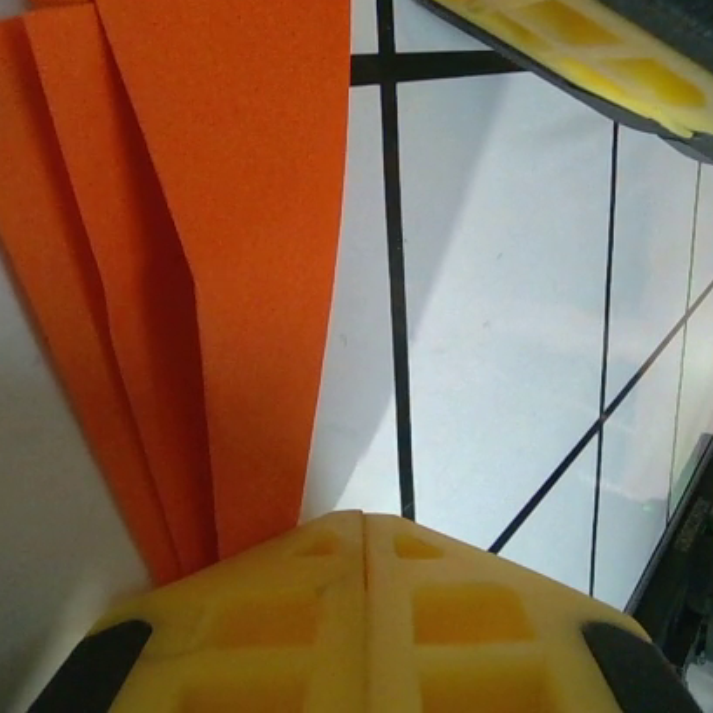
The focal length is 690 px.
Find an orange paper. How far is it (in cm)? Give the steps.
Position in the image: (133, 237)
Opposite edges: (69, 8), (215, 540)
Apparent size = √((215 - 69)² + (540 - 8)²) = 552 px
Real size ≈ 5.7 cm
Depth = focal length · real size / apparent size = 690 · 5.7 / 552 = 7.1 cm
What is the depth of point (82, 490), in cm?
6.6
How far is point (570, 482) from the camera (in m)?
0.18
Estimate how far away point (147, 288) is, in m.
0.07
